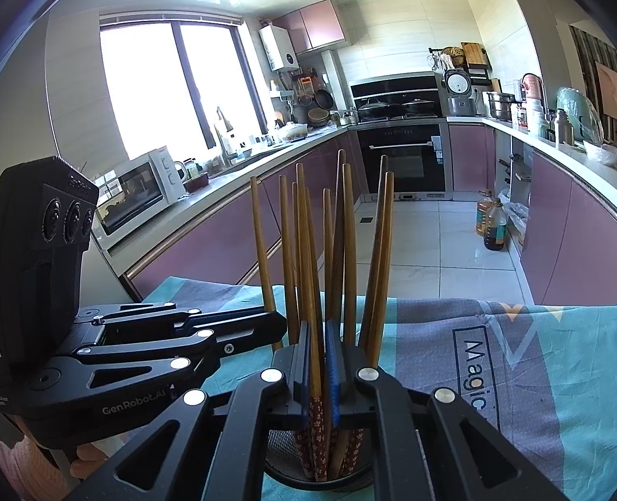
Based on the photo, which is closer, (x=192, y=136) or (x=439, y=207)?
(x=192, y=136)

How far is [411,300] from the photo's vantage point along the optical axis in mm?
269

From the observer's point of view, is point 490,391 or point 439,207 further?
point 439,207

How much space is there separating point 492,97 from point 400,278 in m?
1.55

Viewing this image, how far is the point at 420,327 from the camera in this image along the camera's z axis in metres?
0.24

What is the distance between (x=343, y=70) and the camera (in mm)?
2135

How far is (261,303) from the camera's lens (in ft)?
1.09

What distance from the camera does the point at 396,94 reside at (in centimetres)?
190.6

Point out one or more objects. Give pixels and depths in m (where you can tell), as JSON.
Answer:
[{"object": "holder", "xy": [281, 460]}, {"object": "chopsticks", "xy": [337, 250], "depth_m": 0.131}]

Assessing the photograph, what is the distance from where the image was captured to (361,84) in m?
2.09

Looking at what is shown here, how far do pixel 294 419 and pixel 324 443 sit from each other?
89 millimetres

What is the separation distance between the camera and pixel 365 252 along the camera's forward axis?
167.8 cm

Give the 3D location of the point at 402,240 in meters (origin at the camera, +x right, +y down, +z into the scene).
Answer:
(0.666, -0.076, 1.680)

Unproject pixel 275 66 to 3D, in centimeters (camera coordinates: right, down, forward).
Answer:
(-32.2, -175.5, 186.9)

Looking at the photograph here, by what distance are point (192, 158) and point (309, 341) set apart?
154.7 cm

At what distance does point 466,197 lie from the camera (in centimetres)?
188.9

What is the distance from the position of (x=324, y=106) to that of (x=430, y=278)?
6.810ft

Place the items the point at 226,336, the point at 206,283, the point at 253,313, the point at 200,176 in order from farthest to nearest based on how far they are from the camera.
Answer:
the point at 200,176
the point at 206,283
the point at 253,313
the point at 226,336
